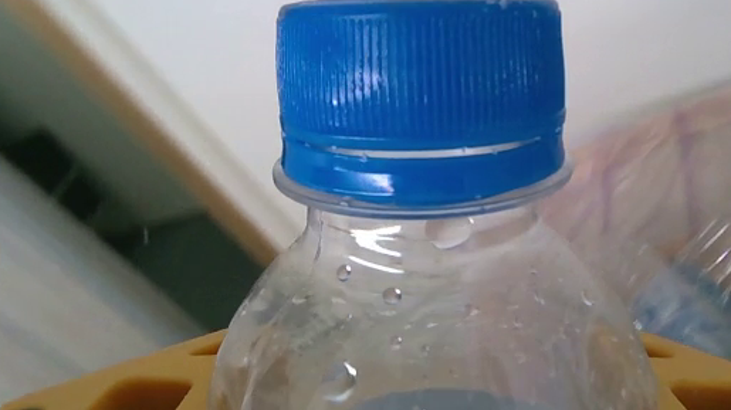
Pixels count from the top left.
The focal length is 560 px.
The planar move that aligns the end effector with the bottle at <430, 344> is 0.0in left and 0.9in up.
